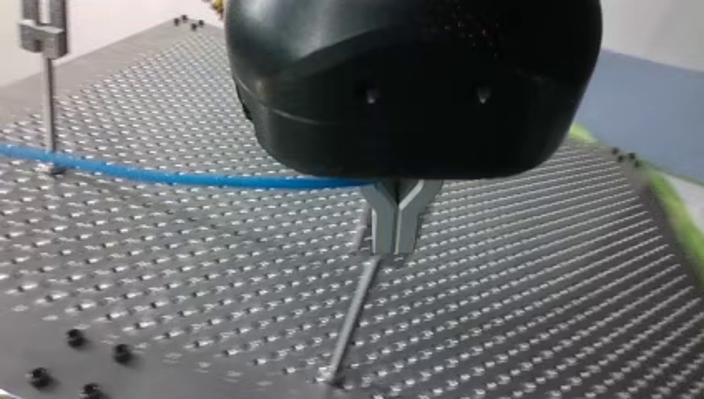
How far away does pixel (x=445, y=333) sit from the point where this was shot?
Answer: 39 cm
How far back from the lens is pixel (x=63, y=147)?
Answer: 47 cm
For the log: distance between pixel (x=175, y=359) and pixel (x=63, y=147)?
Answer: 27 cm
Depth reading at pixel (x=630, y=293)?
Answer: 51 cm
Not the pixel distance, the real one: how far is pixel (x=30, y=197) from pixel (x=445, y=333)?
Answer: 34 cm
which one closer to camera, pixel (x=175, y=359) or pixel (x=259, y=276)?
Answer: Pixel (x=175, y=359)
